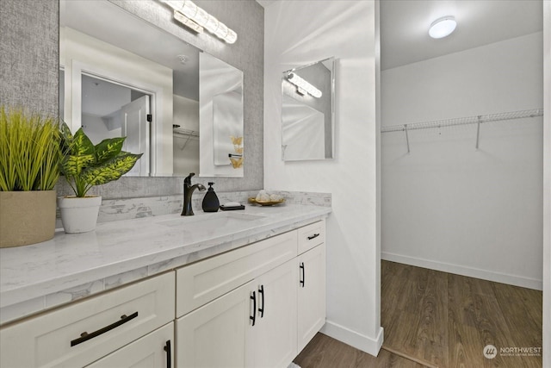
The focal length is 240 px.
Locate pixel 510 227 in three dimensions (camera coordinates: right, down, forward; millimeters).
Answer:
(2479, 455, 2551)

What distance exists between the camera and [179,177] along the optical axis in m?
1.50

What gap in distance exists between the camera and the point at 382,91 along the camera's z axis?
337cm

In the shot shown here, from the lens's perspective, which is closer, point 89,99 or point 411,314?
point 89,99

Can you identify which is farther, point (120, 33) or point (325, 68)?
point (325, 68)

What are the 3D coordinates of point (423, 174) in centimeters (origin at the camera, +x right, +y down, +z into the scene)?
(186, -12, 304)

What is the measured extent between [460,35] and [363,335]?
3.00 m

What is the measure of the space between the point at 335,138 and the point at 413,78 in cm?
218

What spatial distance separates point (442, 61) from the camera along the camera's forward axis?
2908mm

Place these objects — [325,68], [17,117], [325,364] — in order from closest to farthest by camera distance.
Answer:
[17,117] < [325,364] < [325,68]

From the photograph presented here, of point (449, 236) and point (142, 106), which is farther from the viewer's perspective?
point (449, 236)

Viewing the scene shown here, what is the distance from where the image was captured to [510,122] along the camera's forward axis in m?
2.53

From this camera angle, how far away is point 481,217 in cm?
269

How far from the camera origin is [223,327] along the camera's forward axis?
0.92 m

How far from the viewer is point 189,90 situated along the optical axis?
5.05 ft

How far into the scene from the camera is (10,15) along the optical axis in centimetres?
90

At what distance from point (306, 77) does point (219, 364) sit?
6.06 ft

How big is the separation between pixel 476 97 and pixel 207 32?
2911 mm

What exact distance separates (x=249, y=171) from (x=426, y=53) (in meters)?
2.61

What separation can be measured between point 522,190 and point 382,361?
2.37m

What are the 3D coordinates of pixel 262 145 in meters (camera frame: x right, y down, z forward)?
(-0.12, -0.34, 2.13)

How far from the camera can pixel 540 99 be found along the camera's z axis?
2.40 meters

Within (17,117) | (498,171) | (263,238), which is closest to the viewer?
(17,117)
